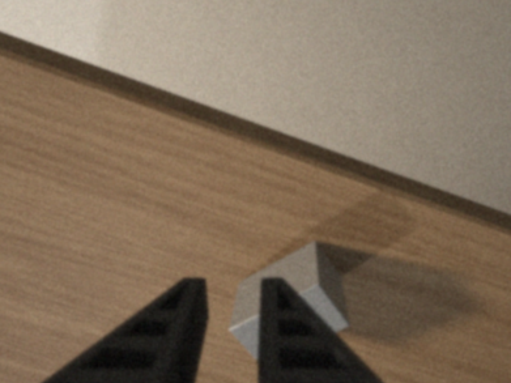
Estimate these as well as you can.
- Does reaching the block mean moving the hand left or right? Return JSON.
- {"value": "right"}
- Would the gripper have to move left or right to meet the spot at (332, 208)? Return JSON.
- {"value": "right"}
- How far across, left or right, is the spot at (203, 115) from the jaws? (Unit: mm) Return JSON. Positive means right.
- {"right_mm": -19}
